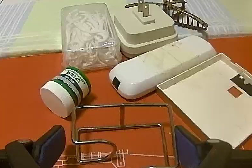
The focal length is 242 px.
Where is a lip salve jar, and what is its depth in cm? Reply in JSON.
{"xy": [66, 92], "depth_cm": 18.0}
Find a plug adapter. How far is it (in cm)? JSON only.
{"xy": [145, 27], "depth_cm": 24.2}
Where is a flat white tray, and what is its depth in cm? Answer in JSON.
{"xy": [216, 105], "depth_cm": 19.4}
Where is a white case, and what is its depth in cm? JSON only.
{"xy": [158, 69], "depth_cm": 21.2}
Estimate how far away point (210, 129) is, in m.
0.18
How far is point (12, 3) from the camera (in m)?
0.36
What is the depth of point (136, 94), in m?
0.20
